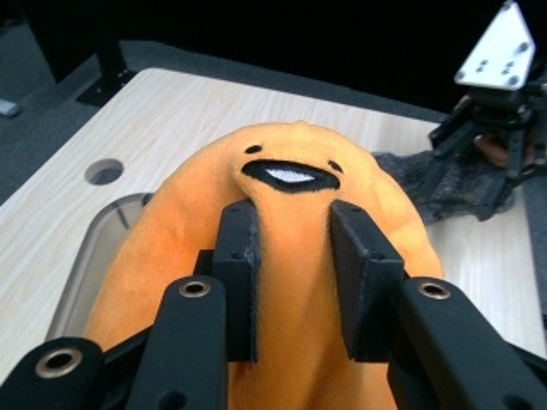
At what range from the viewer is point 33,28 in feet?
4.237

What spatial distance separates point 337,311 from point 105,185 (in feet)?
1.428

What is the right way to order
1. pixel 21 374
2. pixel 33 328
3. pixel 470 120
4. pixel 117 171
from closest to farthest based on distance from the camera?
pixel 21 374, pixel 33 328, pixel 470 120, pixel 117 171

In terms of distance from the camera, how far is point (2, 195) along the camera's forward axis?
4.315ft

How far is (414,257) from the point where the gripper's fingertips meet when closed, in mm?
43

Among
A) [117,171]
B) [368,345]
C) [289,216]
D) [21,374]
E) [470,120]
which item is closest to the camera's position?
[21,374]

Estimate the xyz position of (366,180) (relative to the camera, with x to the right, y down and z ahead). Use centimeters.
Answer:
(3.2, -0.9, 13.1)

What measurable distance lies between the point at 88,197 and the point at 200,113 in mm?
209

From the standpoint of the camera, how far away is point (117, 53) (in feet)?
5.230

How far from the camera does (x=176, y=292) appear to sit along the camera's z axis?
69mm

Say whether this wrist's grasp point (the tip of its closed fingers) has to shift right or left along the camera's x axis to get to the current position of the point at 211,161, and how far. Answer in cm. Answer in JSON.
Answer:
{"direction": "left", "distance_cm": 2.7}

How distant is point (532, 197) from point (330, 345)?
156.8cm

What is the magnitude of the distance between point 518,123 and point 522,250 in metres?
0.151

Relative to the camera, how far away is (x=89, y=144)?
1.674 feet

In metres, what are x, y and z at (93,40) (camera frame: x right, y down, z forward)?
(-0.754, -0.690, 1.511)

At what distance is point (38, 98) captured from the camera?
1.701 meters

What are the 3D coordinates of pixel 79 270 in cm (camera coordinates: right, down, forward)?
(-12.9, 4.4, 24.1)

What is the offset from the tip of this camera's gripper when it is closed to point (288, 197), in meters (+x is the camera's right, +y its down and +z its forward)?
(-0.001, -0.010, -0.003)

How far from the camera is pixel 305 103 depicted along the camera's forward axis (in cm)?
58.4

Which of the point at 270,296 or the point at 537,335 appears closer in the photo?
the point at 270,296

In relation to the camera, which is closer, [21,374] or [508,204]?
[21,374]

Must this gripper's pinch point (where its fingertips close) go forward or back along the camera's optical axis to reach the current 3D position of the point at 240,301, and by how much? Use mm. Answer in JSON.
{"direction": "back", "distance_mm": 35}

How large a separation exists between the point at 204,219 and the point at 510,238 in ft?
1.390

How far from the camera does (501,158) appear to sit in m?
0.416

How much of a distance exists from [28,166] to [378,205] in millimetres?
1634

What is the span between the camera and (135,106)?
0.568 meters

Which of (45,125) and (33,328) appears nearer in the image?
(33,328)
